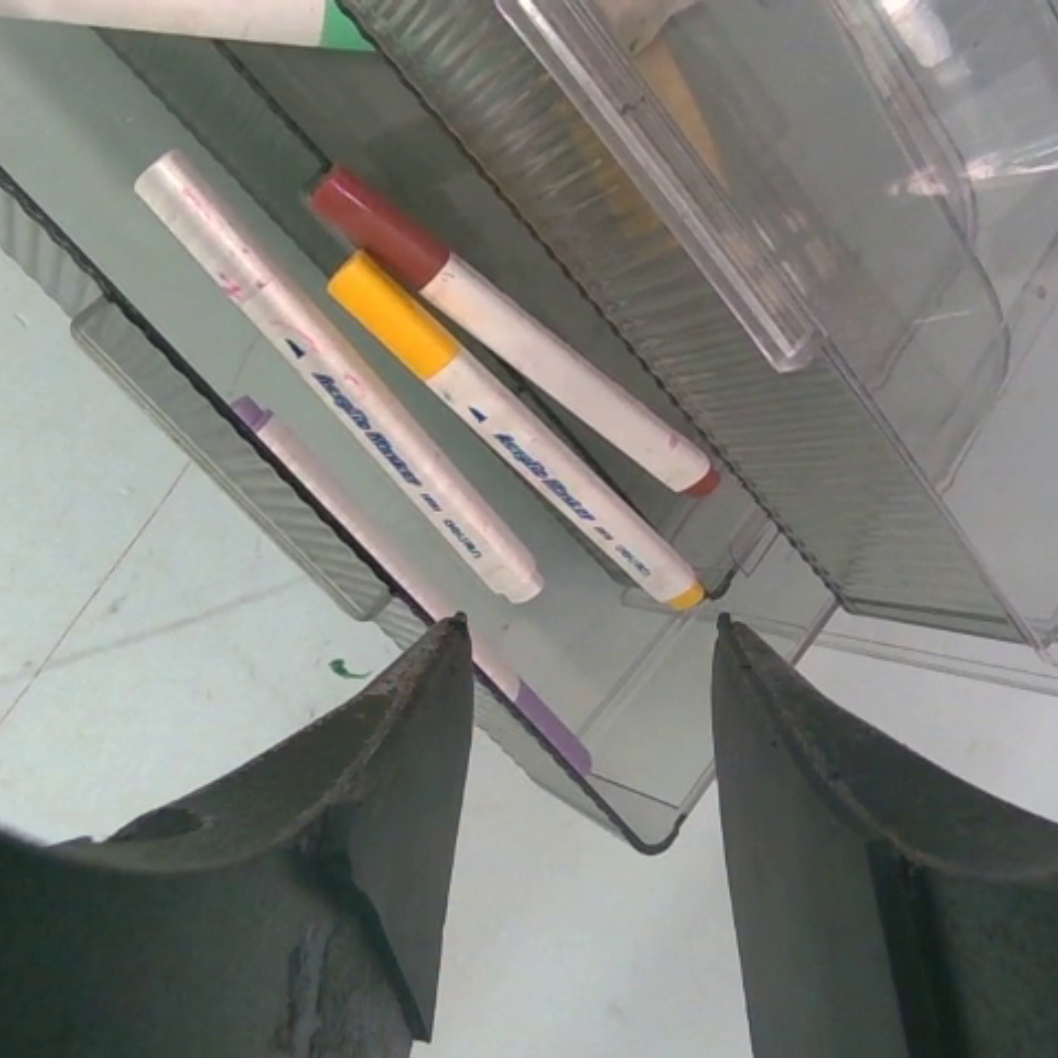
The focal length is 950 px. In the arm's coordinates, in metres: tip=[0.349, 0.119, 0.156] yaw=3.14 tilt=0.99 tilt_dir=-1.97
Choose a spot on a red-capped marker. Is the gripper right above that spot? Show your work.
Red-capped marker: at (402, 243)
Where the gripper would land: (340, 582)
Gap right in the image: about -0.006 m (as if seen from straight overhead; perspective puts the point's pixel right of the landing spot)
Gap up in the image: about 0.079 m
Image right, in the arm's axes = (cos(yaw), sin(yaw)) = (cos(3.14), sin(3.14)) = (-1.000, 0.002)
Image up, in the arm's axes = (-sin(yaw), cos(yaw)) = (-0.002, -1.000)
Move = gap right * image right + gap up * image up = -0.006 * (-1.000, 0.002) + 0.079 * (-0.002, -1.000) = (0.006, -0.079) m
Target = tip + move = (0.349, 0.119) + (0.006, -0.079) = (0.355, 0.040) m
Distance to move = sqrt(0.006^2 + (-0.079)^2) = 0.079 m
Lined up (within 0.02 m)? 0.079 >= 0.02, so no
